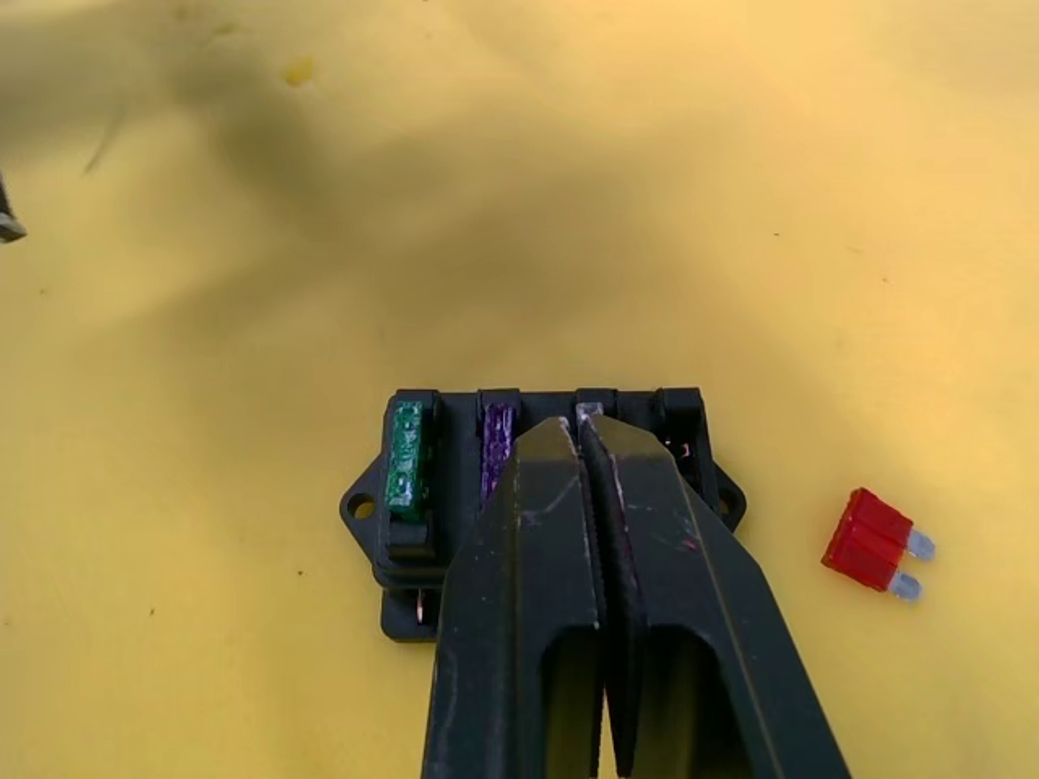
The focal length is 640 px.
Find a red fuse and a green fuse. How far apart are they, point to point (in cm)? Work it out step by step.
Red fuse: pixel (870, 539), depth ≈ 13.3 cm
Green fuse: pixel (406, 487), depth ≈ 12.0 cm
Gap across the image ≈ 9.5 cm
Depth gap = 13.3 − 12.0 = 1.3 cm
Distance = √(gap across the image² + depth gap²) = √(9.5² + 1.3²) = 9.6 cm
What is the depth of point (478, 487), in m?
0.13
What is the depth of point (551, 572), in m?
0.06
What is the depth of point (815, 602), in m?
0.13
